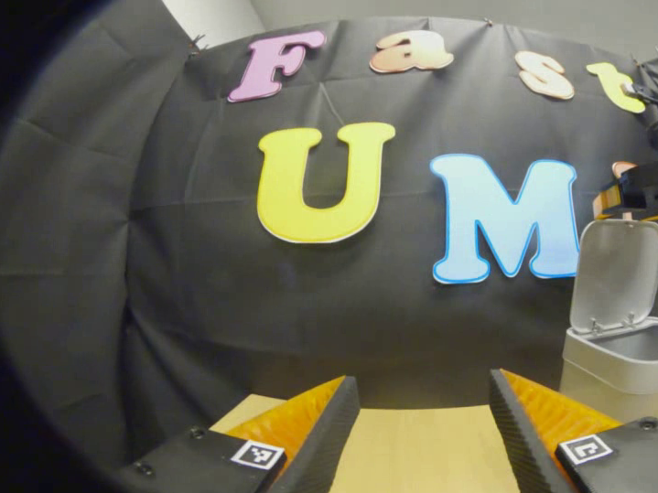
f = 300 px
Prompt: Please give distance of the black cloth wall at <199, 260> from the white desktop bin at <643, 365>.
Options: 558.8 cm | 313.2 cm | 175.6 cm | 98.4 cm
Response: 98.4 cm

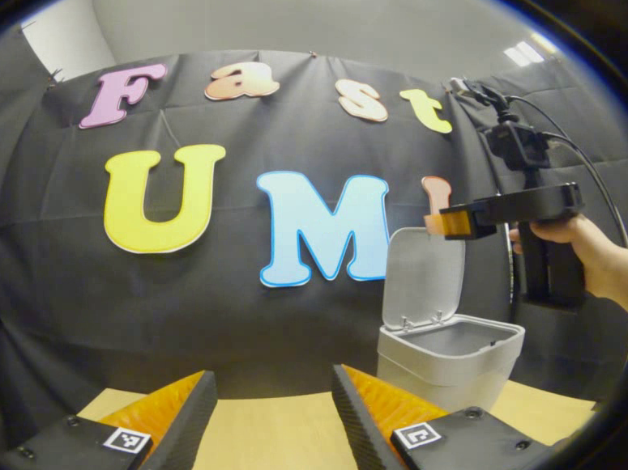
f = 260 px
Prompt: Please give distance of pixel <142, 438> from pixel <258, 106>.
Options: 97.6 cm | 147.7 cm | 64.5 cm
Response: 97.6 cm

